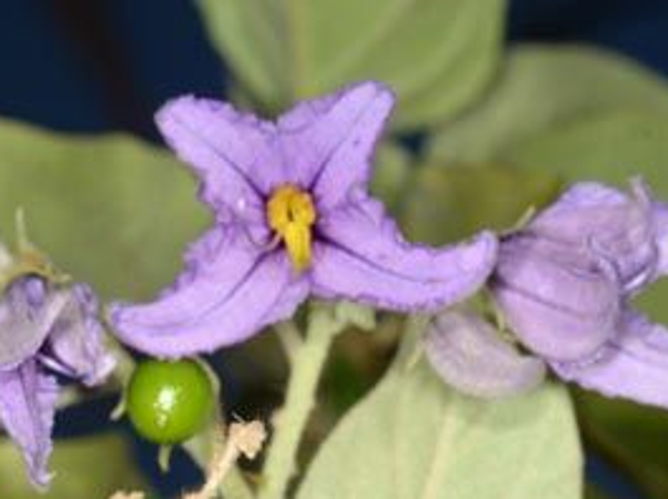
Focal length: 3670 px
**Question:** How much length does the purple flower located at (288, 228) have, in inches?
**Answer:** 0.9

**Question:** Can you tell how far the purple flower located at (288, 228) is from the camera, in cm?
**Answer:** 22.4

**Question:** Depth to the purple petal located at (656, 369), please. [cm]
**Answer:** 23.5

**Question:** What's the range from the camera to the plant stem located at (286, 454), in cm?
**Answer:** 23.3

